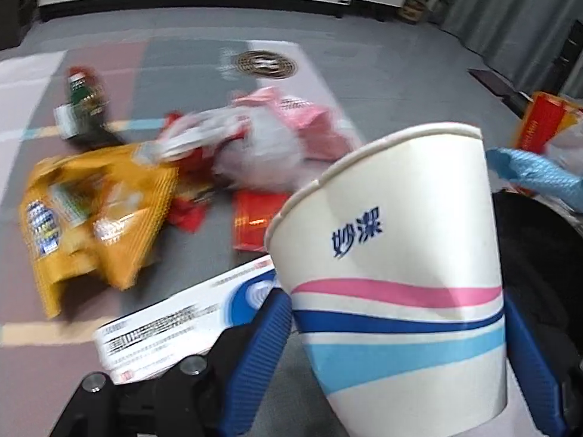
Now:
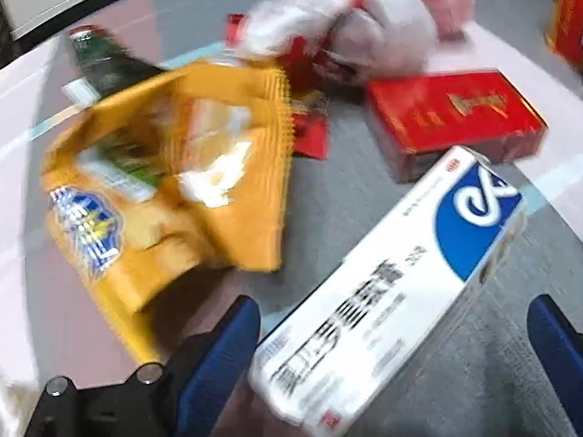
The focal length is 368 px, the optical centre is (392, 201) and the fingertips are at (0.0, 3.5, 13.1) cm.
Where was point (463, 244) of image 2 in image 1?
[242, 313]
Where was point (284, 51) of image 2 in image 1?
[185, 157]
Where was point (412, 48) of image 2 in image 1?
[274, 174]
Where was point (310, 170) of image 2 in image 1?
[184, 237]
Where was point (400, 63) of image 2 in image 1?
[263, 182]
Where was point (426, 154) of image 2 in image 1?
[253, 252]
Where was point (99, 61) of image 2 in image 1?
[82, 109]
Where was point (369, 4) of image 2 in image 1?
[247, 137]
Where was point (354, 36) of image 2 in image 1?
[232, 157]
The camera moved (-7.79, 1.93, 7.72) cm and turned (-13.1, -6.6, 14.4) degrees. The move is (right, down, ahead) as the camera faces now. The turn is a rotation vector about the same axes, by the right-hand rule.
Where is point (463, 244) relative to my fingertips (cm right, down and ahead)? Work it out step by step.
In image 1: (242, 313)
Lens distortion: too large to triangulate
Depth by eye ≈ 13.8 cm
Right of the camera = (x − centre x) × depth ÷ focal length = (463 − 392) × 13.8 ÷ 368 = 2.7 cm
Down from the camera = (y − centre y) × depth ÷ focal length = (244 − 201) × 13.8 ÷ 368 = 1.6 cm
Offset = (right, down, depth) − fingertips = (2.7, 1.6, 13.8) − (0.0, 3.5, 13.1) = (2.7, -1.9, 0.7) cm
Would the fingertips close on that exact spot? maybe
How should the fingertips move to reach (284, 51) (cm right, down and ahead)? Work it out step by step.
In image 1: (185, 157)
Lens distortion: too large to triangulate
Depth by eye ≈ 13.7 cm
Right of the camera ≈ -4.4 cm
Down from the camera ≈ -6.1 cm
Offset = (right, down, depth) − fingertips = (-4.4, -6.1, 13.7) − (0.0, 3.5, 13.1) = (-4.4, -9.6, 0.6) cm
Would the fingertips close on that exact spot? no
